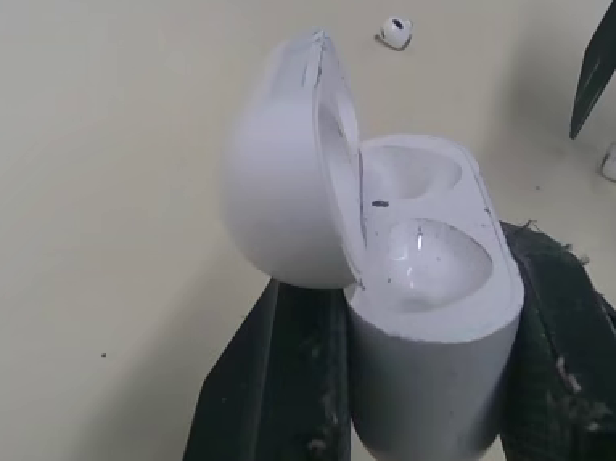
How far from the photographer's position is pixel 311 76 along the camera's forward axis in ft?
0.23

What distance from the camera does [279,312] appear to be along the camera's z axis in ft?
0.23

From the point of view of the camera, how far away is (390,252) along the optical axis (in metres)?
0.07

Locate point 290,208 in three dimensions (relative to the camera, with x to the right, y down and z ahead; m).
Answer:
(-0.002, -0.002, 0.064)

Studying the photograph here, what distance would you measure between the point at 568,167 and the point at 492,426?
0.23m

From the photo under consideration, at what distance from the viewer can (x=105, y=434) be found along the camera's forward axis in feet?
0.49

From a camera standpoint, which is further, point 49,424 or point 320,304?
point 49,424

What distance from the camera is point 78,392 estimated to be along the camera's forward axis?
15.6 cm

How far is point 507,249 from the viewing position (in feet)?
0.24

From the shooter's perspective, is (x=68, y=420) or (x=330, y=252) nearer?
(x=330, y=252)

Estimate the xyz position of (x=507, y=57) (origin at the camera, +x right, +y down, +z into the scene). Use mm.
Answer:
(113, -98, 345)

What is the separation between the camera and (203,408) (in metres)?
0.06

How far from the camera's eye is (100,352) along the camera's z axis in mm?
165

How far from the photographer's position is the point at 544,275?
7.1 cm

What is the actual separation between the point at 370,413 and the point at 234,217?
28mm

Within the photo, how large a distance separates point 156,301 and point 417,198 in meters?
0.11

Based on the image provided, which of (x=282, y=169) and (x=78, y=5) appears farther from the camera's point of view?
(x=78, y=5)

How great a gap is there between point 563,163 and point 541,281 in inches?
8.96

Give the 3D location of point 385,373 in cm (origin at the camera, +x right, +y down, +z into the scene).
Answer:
(0.8, 1.5, 6.9)

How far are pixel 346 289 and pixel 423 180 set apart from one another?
0.093 ft

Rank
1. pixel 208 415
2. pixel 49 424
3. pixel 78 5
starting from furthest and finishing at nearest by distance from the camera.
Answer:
pixel 78 5 → pixel 49 424 → pixel 208 415

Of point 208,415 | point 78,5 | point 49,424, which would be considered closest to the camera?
point 208,415
